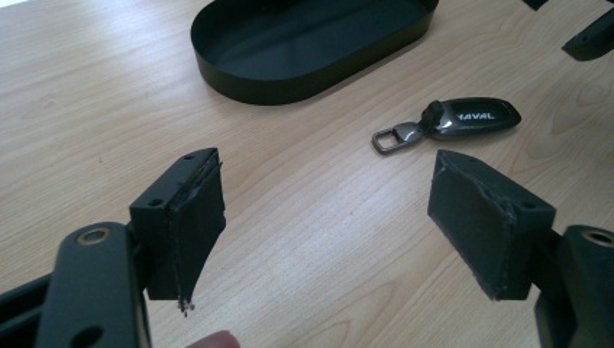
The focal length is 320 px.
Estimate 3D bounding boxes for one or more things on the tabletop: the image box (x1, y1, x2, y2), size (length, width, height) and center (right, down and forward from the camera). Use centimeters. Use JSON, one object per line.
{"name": "black car key fob", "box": [372, 97, 521, 155], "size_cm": [12.9, 3.3, 2.6], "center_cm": [11.9, -4.3, 26.6]}

